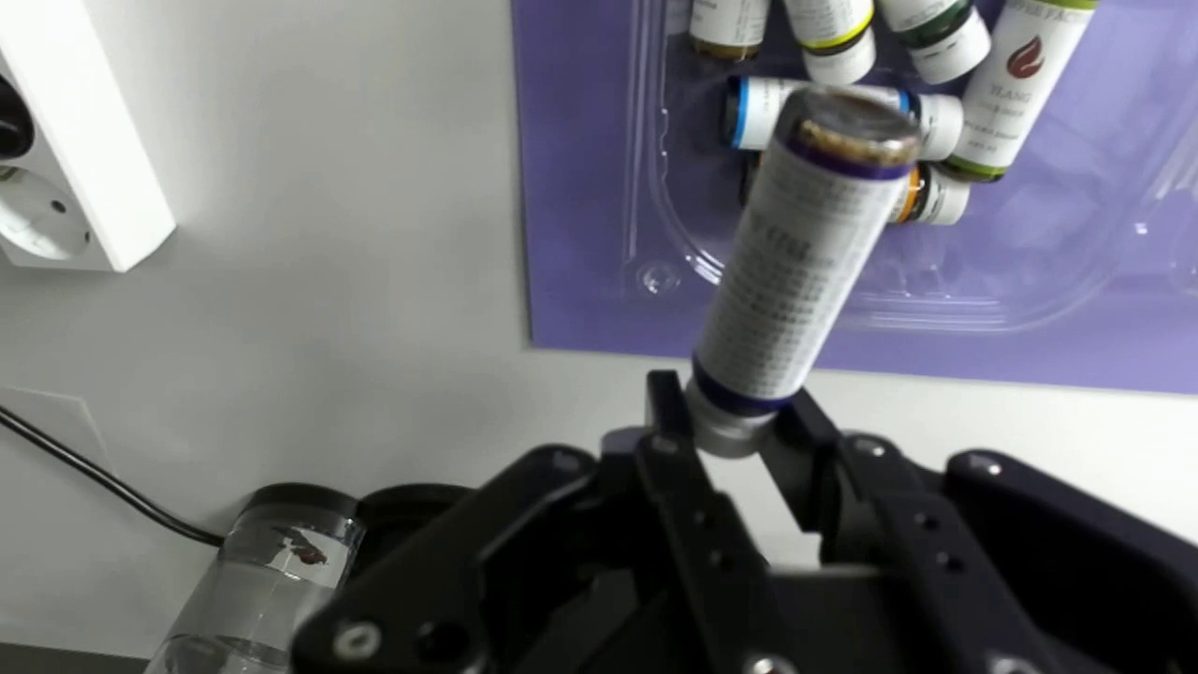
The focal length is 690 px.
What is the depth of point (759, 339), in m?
0.14
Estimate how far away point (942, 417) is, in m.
0.34
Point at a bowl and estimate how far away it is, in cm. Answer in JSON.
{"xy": [1012, 268], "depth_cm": 28.3}
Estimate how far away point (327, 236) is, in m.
0.30
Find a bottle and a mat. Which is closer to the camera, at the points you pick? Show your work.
Bottle: at (796, 282), depth: about 12.7 cm
Mat: at (580, 233), depth: about 29.3 cm
Comparison: 12.7 < 29.3
Closer to the camera: bottle
